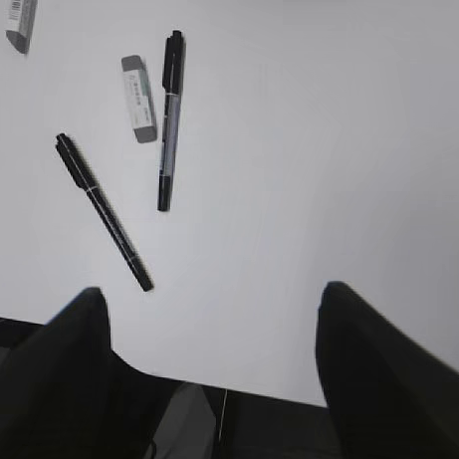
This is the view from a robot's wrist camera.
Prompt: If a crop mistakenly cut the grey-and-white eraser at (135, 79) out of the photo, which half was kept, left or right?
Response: right

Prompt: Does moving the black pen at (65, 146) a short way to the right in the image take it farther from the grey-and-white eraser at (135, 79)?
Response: no

